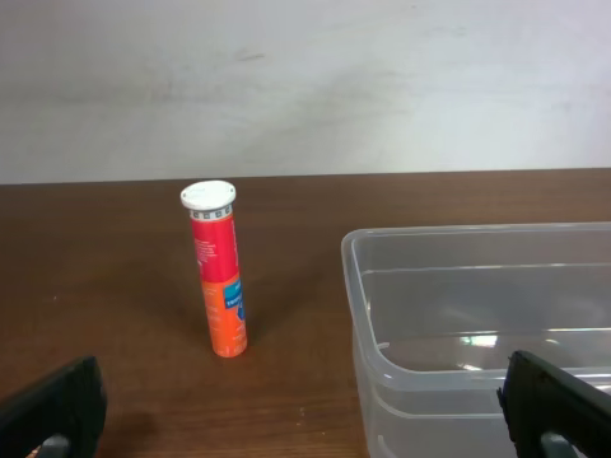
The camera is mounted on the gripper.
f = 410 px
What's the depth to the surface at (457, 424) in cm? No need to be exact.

About 21 centimetres.

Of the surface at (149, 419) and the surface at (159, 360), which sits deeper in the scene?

The surface at (159, 360).

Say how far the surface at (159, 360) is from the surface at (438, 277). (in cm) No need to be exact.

About 23 centimetres.

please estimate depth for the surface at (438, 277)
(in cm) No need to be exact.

About 31 centimetres.

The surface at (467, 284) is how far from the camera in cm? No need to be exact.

About 32 centimetres.

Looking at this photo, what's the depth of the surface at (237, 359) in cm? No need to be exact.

About 32 centimetres.

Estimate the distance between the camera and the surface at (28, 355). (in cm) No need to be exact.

About 33 centimetres.

